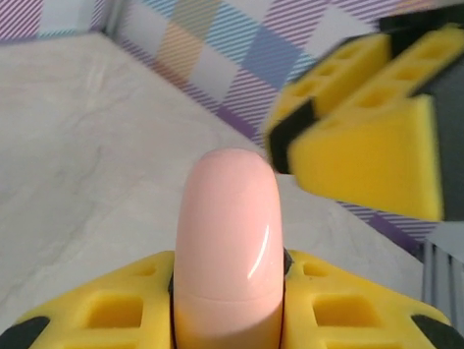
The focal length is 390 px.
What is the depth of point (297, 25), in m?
0.66
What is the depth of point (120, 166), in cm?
48.7
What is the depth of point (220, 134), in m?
0.65
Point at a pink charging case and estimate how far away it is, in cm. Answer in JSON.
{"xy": [228, 246], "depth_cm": 6.3}
